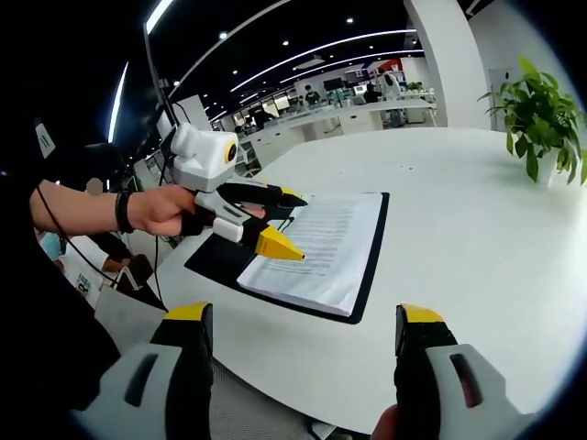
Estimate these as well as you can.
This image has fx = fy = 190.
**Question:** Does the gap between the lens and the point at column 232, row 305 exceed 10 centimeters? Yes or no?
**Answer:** yes

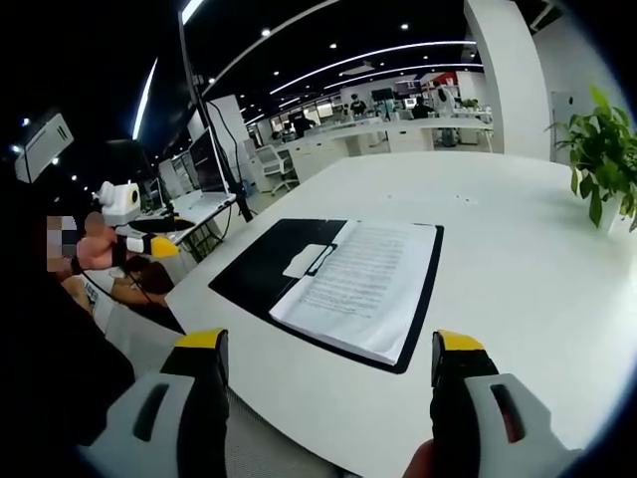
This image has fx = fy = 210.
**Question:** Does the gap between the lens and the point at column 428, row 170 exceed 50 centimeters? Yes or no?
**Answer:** yes

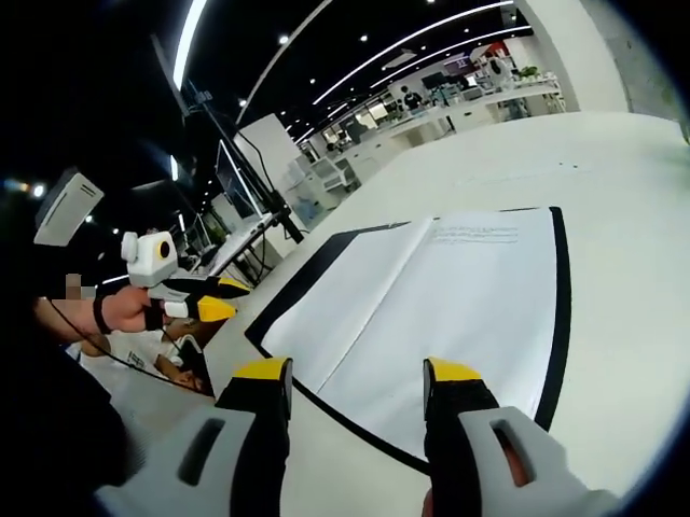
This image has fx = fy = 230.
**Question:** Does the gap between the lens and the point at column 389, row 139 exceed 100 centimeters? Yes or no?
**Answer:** yes

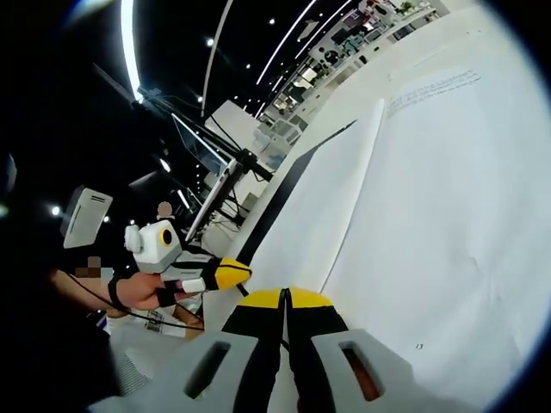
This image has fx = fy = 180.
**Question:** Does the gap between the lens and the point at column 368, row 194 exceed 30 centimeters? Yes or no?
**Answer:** no

